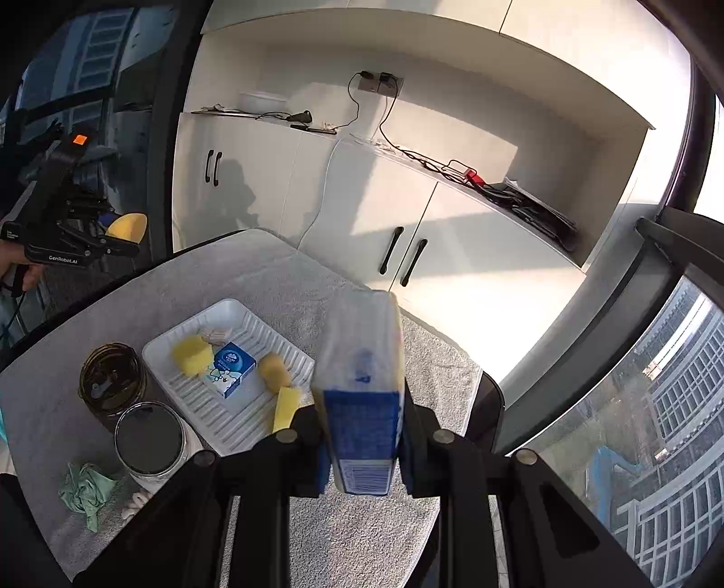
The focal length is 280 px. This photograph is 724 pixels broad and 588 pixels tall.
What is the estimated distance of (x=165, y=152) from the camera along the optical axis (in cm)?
88.0

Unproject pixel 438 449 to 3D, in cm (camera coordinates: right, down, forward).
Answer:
(2.2, 4.0, 7.3)

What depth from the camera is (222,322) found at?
43.3 cm

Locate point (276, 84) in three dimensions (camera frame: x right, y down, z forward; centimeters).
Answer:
(-41.6, -109.9, 93.9)

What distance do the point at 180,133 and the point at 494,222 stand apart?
1265mm

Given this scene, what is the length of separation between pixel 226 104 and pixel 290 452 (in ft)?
4.023

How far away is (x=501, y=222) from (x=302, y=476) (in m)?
0.583

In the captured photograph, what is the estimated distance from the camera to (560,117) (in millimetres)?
569

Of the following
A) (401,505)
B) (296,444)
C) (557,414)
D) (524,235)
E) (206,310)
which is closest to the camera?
(296,444)

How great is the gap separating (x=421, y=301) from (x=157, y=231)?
4.485 feet

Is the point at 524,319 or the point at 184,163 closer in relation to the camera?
the point at 524,319

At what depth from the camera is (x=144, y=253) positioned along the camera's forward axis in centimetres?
107.9

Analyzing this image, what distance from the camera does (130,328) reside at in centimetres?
35.0

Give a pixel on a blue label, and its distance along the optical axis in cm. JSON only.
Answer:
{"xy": [364, 424], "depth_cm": 7.3}

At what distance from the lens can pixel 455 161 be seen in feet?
2.716

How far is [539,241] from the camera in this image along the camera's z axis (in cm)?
48.0

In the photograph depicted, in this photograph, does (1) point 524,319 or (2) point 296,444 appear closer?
(2) point 296,444

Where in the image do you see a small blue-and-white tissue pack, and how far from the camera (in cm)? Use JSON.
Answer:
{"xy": [231, 369], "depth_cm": 35.0}

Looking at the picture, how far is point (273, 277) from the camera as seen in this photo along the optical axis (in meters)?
0.578

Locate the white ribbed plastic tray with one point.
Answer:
(254,434)
